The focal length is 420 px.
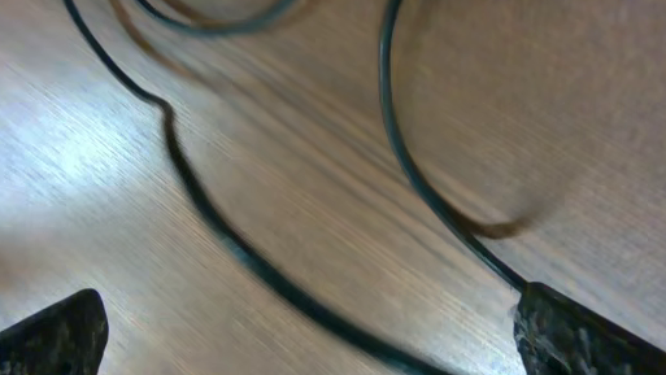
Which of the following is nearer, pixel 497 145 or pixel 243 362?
pixel 497 145

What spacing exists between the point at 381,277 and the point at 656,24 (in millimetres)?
167

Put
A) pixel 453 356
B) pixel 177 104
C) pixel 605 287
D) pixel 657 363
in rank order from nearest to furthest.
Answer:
1. pixel 657 363
2. pixel 605 287
3. pixel 453 356
4. pixel 177 104

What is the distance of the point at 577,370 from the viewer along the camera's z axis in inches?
3.13

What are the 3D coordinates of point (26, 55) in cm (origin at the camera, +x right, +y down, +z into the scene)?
(-22.1, -9.5, 28.6)

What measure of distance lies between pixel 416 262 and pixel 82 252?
238 millimetres

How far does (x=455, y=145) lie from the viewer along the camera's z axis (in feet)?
0.683

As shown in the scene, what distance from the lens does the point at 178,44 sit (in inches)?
9.68

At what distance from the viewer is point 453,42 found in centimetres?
20.0

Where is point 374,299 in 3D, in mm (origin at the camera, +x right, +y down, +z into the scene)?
(22, 60, 234)

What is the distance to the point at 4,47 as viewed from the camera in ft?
0.956

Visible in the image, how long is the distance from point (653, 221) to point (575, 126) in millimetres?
52

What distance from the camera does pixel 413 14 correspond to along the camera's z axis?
0.667ft

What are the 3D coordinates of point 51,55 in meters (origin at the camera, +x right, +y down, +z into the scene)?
(-0.197, -0.093, 0.279)

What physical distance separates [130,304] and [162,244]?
5.6 centimetres

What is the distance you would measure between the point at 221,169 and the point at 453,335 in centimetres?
15.8

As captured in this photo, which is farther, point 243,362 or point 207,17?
point 243,362

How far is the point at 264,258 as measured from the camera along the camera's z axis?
25.2cm

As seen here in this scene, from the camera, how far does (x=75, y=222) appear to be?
29.6cm

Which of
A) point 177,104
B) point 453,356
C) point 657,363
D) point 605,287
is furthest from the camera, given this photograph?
point 177,104

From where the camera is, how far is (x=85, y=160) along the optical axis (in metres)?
0.284

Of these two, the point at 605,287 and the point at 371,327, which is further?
the point at 371,327

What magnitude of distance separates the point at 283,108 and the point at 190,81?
0.064 meters
